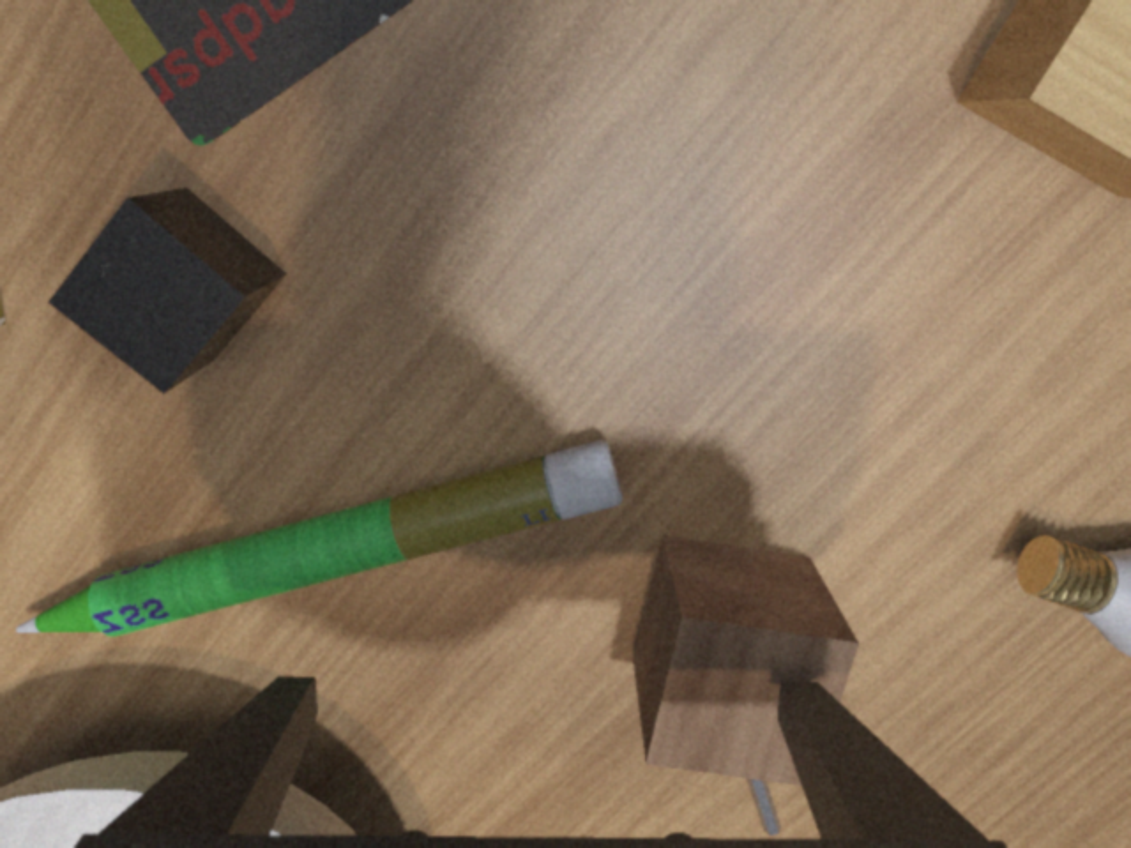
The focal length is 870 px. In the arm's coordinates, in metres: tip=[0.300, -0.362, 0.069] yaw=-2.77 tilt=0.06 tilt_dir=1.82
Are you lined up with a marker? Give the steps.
Marker: pixel (341, 543)
Going straight down, the gripper lands at: (551, 579)
Gap right in the image ~ -0.045 m
Gap up in the image ~ 0.016 m
Image right, in the arm's axes = (cos(yaw), sin(yaw)) = (cos(-2.77), sin(-2.77)) = (-0.932, -0.363)
Image up, in the arm's axes = (-sin(yaw), cos(yaw)) = (0.363, -0.932)
Move = gap right * image right + gap up * image up = -0.045 * (-0.932, -0.363) + 0.016 * (0.363, -0.932) = (0.048, 0.001) m
New position = tip + move = (0.300, -0.362) + (0.048, 0.001) = (0.348, -0.361) m
Length of the move = sqrt(0.048**2 + 0.001**2) = 0.048 m
Lined up (within 0.02 m)? 0.048 >= 0.02, so no
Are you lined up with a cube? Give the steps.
Cube: pixel (732, 656)
Going straight down, the gripper lands at: (551, 579)
Gap right in the image ~ 0.036 m
Gap up in the image ~ 0.003 m
Image right, in the arm's axes = (cos(yaw), sin(yaw)) = (cos(-2.77), sin(-2.77)) = (-0.932, -0.363)
Image up, in the arm's axes = (-sin(yaw), cos(yaw)) = (0.363, -0.932)
Move = gap right * image right + gap up * image up = 0.036 * (-0.932, -0.363) + 0.003 * (0.363, -0.932) = (-0.032, -0.016) m
New position = tip + move = (0.300, -0.362) + (-0.032, -0.016) = (0.268, -0.378) m
Length of the move = sqrt((-0.032)**2 + (-0.016)**2) = 0.036 m
Lined up (within 0.02 m)? 0.036 >= 0.02, so no
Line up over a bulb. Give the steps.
Bulb: pixel (1082, 583)
Going straight down, the gripper lands at: (551, 579)
Gap right in the image ~ 0.113 m
Gap up in the image ~ 0.011 m
Image right, in the arm's axes = (cos(yaw), sin(yaw)) = (cos(-2.77), sin(-2.77)) = (-0.932, -0.363)
Image up, in the arm's axes = (-sin(yaw), cos(yaw)) = (0.363, -0.932)
Move = gap right * image right + gap up * image up = 0.113 * (-0.932, -0.363) + 0.011 * (0.363, -0.932) = (-0.101, -0.051) m
New position = tip + move = (0.300, -0.362) + (-0.101, -0.051) = (0.199, -0.413) m
Length of the move = sqrt((-0.101)**2 + (-0.051)**2) = 0.113 m
Already lined up (within 0.02 m)? 0.113 >= 0.02, so no
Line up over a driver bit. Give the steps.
Driver bit: pixel (766, 806)
Going straight down, the gripper lands at: (551, 579)
Gap right in the image ~ 0.055 m
Gap up in the image ~ -0.062 m
Image right, in the arm's axes = (cos(yaw), sin(yaw)) = (cos(-2.77), sin(-2.77)) = (-0.932, -0.363)
Image up, in the arm's axes = (-sin(yaw), cos(yaw)) = (0.363, -0.932)
Move = gap right * image right + gap up * image up = 0.055 * (-0.932, -0.363) + (-0.062) * (0.363, -0.932) = (-0.074, 0.038) m
New position = tip + move = (0.300, -0.362) + (-0.074, 0.038) = (0.226, -0.324) m
Length of the move = sqrt((-0.074)**2 + 0.038**2) = 0.083 m
Already lined up (within 0.02 m)? 0.083 >= 0.02, so no
